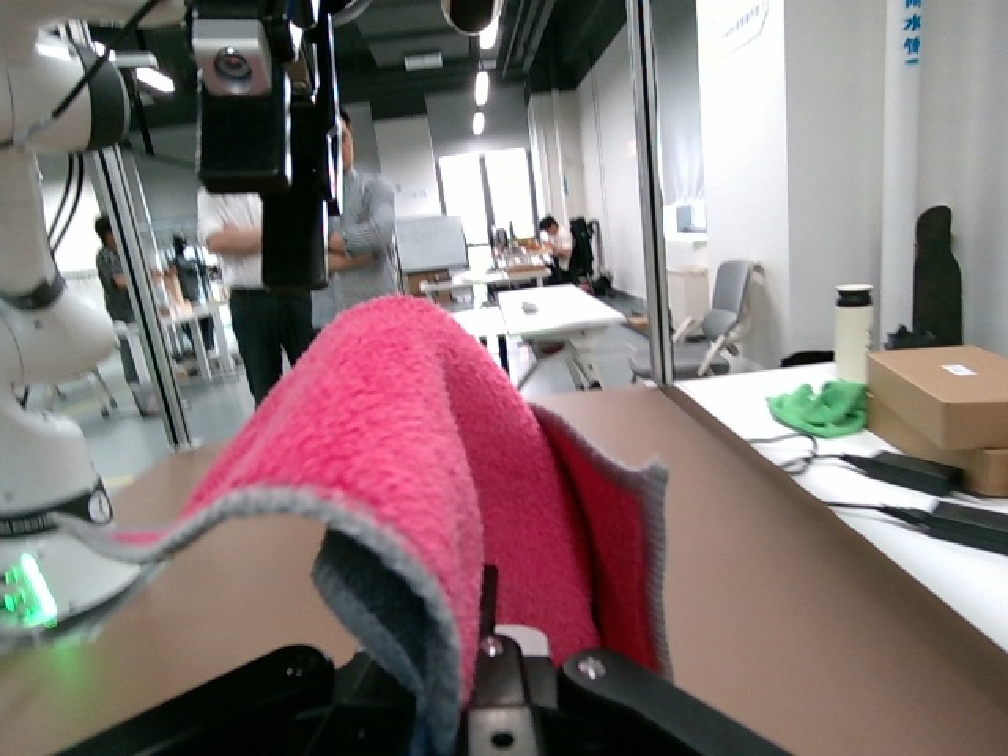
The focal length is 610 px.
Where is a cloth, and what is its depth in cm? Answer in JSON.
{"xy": [830, 413], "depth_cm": 106.0}
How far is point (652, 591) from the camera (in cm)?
16.2
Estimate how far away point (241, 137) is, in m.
0.289
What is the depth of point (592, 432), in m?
1.190
